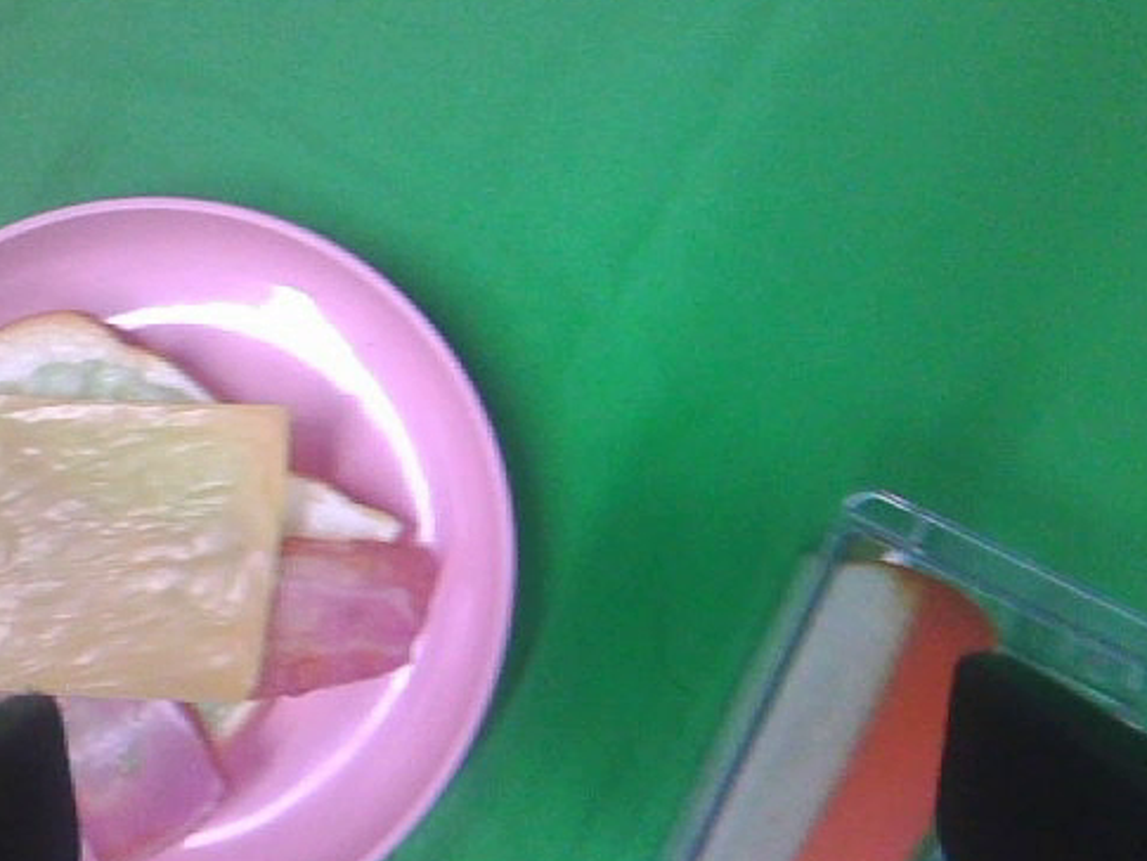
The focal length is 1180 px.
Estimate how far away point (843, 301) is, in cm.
37.2
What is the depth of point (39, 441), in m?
0.331
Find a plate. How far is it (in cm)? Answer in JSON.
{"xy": [280, 318], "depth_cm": 35.6}
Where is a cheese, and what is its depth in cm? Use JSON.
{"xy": [117, 540], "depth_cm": 33.1}
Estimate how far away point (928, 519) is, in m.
0.367
